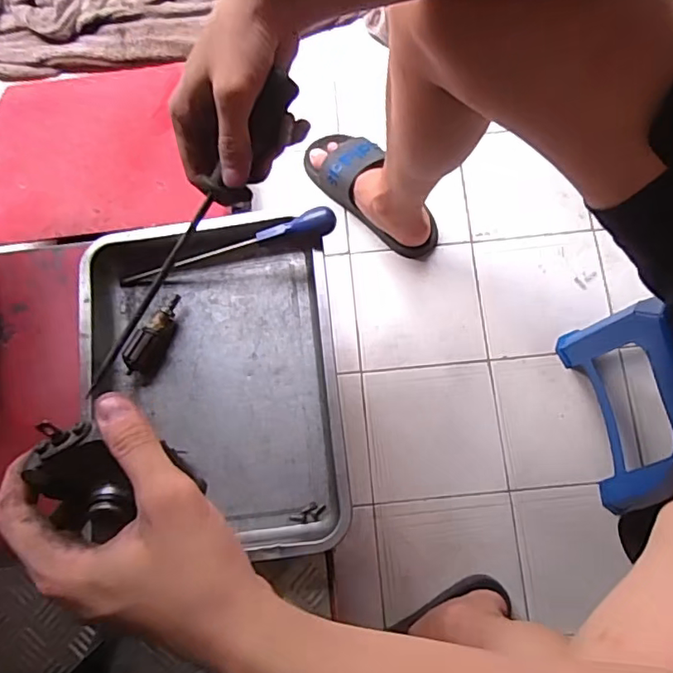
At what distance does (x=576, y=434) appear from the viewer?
30.00 inches

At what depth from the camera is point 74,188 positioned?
2.642 ft

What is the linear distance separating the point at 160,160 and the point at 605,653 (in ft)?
2.621

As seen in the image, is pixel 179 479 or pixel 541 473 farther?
pixel 541 473

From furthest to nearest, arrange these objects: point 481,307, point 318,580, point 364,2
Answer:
point 481,307, point 318,580, point 364,2

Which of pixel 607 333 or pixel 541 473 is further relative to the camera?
pixel 541 473

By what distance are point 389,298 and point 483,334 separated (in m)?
0.158

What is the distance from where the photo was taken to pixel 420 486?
768 millimetres

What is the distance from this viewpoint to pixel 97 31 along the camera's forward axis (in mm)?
1034

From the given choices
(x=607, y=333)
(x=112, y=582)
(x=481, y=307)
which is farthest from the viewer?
(x=481, y=307)

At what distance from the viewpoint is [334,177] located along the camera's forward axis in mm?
876

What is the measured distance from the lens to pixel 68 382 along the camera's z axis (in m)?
0.702

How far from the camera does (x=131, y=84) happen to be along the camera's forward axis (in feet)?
3.264

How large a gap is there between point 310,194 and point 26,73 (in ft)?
1.819

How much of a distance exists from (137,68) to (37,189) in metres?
0.340

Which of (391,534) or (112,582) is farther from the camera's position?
(391,534)

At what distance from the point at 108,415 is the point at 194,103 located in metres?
0.219

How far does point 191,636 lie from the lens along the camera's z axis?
0.204m

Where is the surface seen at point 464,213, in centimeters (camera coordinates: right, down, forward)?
(21.0, -19.8, 87.8)

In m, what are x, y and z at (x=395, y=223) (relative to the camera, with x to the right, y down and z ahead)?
(0.088, -0.164, 0.796)

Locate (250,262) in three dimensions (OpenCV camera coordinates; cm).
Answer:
(-10.5, -8.9, 68.4)

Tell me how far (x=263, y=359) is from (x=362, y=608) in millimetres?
359

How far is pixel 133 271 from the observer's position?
0.687 metres
